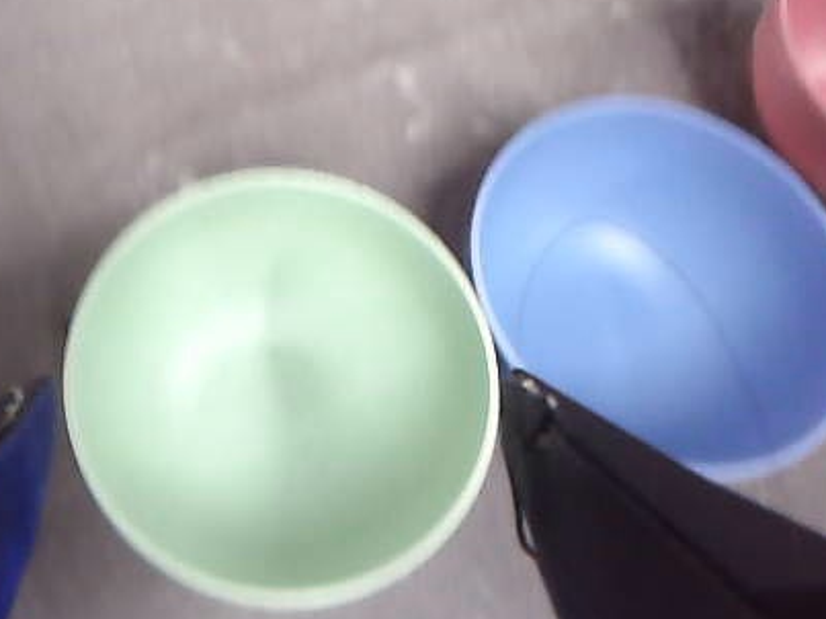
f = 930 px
Query: If the robot shifts sideways to the camera's left, does it go toward or away from the green bowl at column 275, row 380?
A) away from
B) toward
Result: B) toward
Query: Compared with the right side of the image, does the left side show more or less of the blue bowl at column 665, row 279?
A) more
B) less
Result: B) less
